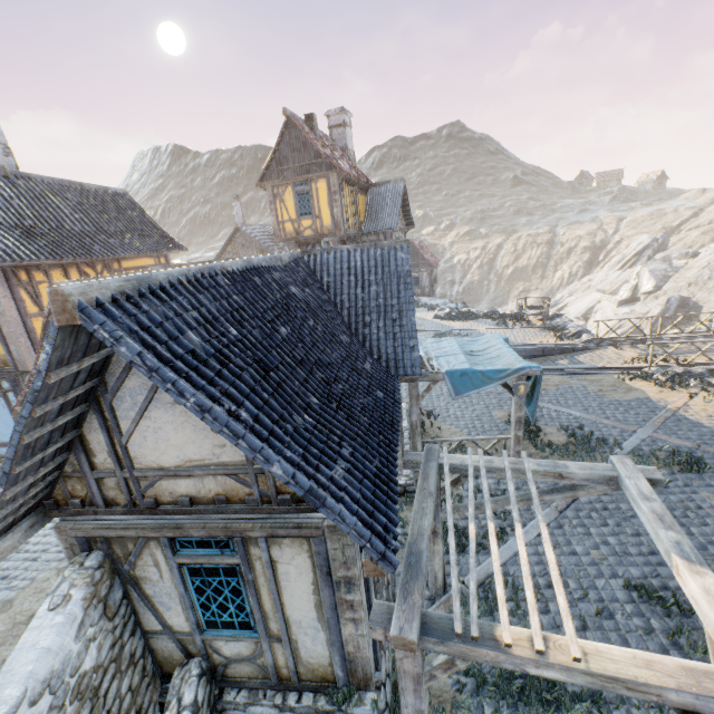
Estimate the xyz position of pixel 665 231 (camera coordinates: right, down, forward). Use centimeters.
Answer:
(4868, -1981, 5634)

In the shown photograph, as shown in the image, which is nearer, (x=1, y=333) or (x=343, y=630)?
(x=343, y=630)

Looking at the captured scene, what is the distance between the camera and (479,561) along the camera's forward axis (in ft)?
24.3

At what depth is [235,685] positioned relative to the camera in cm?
535

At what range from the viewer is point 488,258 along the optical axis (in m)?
69.4

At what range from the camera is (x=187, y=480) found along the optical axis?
14.9ft

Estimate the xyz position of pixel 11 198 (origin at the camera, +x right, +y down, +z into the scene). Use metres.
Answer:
(-11.05, -5.09, 11.43)

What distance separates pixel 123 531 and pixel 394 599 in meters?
4.97

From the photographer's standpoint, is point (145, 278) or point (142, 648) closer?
point (145, 278)

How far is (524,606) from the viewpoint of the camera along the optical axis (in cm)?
646

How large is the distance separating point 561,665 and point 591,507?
6.79 meters

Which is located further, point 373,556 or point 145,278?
point 145,278

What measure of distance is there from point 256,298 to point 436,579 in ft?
19.8

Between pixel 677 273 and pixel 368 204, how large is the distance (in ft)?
118

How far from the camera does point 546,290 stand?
57.5 m

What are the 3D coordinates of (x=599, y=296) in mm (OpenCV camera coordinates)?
(30756, -7707, 45250)

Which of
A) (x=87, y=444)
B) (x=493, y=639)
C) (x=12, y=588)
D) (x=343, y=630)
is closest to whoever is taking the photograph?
(x=493, y=639)

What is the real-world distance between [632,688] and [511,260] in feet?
235

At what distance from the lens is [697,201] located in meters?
65.2

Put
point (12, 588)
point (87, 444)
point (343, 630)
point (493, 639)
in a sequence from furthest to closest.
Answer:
point (12, 588)
point (343, 630)
point (87, 444)
point (493, 639)

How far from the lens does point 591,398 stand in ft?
44.3

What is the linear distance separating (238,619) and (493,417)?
34.2 feet

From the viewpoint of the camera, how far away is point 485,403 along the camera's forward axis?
1403 cm
